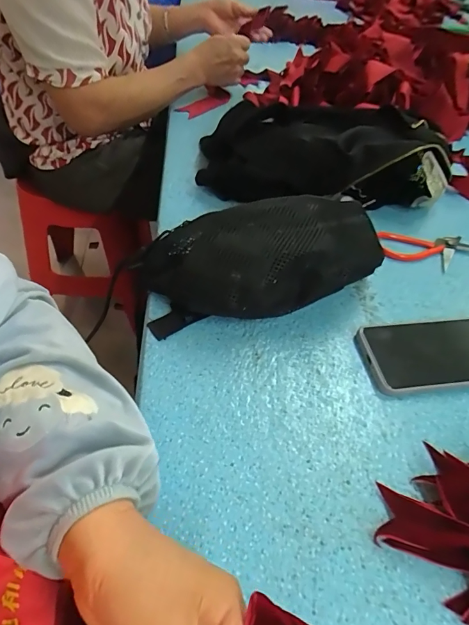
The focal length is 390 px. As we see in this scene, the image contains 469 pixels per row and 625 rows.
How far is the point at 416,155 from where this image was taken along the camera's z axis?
0.512 m

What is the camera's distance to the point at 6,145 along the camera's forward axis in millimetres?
801

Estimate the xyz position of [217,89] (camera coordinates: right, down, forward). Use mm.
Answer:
(-32, -417, 733)

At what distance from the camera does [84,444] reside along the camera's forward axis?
234 millimetres

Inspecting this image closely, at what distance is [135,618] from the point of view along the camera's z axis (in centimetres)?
18.1

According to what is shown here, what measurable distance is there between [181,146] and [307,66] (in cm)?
26.3

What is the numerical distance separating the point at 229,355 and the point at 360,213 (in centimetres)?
23.6

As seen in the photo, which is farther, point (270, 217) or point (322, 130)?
point (322, 130)

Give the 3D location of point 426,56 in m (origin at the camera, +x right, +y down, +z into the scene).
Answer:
(0.353, -0.473, 0.746)

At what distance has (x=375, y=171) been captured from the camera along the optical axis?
0.508m

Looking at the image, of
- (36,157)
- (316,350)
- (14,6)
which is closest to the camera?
(316,350)

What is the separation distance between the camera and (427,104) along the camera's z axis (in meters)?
0.588

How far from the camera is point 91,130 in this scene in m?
0.628

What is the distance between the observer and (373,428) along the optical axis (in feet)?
1.169

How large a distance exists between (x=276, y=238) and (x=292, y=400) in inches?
6.02

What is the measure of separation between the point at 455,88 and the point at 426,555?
0.878 metres

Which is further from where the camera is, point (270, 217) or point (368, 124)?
point (368, 124)

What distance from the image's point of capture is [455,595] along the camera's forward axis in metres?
0.282

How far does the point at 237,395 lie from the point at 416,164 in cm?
38.9

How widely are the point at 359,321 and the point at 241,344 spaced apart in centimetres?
13.5

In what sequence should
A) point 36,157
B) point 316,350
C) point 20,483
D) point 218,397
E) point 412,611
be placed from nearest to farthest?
point 20,483
point 412,611
point 218,397
point 316,350
point 36,157

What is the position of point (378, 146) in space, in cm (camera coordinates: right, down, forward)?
(18.3, -21.2, 51.3)

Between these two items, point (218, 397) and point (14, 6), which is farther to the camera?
point (14, 6)
